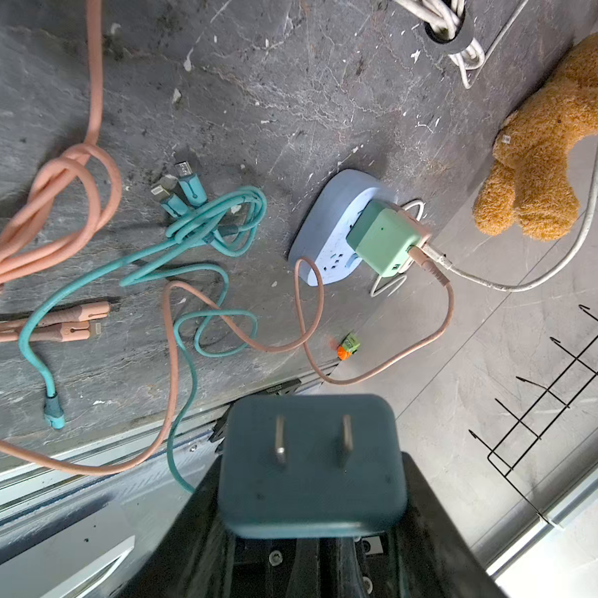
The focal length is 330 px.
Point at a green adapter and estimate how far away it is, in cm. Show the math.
Location: (385, 233)
Opposite edges: (360, 215), (408, 255)
Size in the image = √((408 − 360)² + (255 − 215)²) = 62 px
True size ≈ 4.8 cm
Distance = focal length × true size / size in the image = 330 × 4.8 / 62 = 25.5 cm
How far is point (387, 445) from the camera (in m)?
0.08
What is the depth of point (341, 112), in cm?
22.1
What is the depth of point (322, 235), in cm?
26.3
